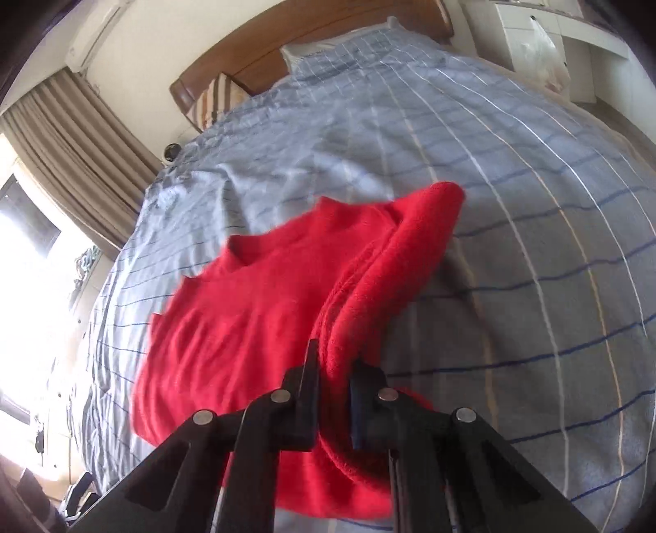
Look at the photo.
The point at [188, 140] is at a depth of 151 centimetres.
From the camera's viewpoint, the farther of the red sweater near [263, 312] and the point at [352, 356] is the red sweater near [263, 312].
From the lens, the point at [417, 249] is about 12 centimetres away.
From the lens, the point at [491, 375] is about 11 centimetres away.
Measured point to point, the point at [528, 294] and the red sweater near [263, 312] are 19 centimetres apart.
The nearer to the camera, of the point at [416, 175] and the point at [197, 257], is the point at [416, 175].
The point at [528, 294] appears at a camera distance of 12 centimetres.
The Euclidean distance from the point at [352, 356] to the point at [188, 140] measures 213 centimetres.
